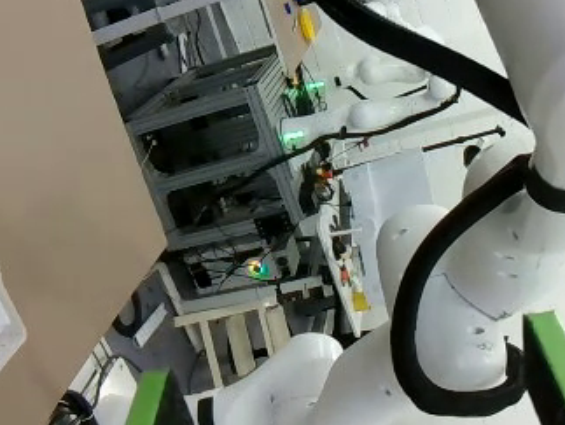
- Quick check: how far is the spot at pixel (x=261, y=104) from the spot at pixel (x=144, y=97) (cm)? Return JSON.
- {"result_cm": 73.8}
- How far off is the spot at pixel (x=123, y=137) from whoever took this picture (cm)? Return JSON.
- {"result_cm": 98.3}
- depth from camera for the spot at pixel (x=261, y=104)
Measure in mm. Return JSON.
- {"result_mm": 2328}
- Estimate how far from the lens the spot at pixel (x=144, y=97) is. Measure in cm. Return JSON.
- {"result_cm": 280.6}
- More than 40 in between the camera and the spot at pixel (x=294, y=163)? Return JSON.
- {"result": true}
